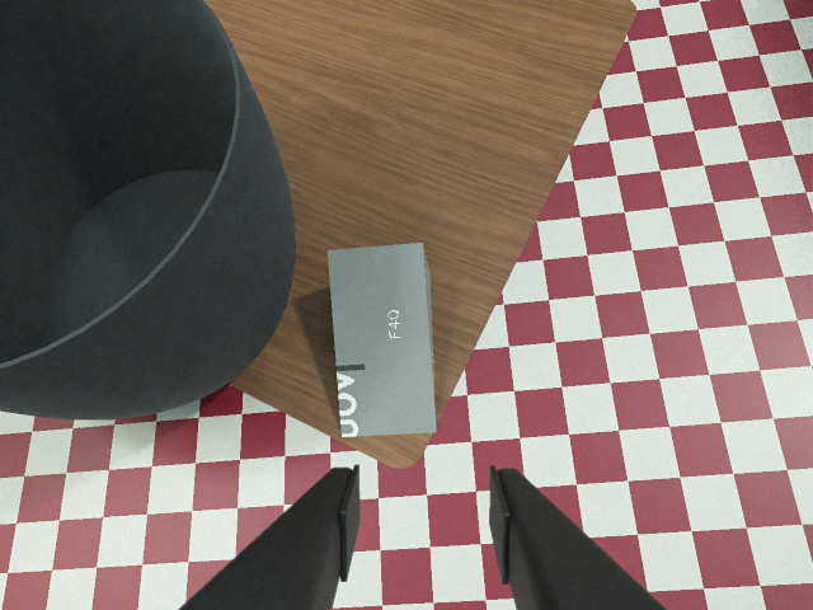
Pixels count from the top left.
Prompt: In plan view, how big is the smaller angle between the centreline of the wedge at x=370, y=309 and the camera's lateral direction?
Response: 89°

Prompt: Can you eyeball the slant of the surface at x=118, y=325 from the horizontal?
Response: 90°

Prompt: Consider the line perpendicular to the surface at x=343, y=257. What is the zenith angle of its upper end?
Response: 24°

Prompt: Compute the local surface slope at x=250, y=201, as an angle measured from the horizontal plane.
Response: 89°

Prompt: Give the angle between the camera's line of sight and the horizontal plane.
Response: 67°

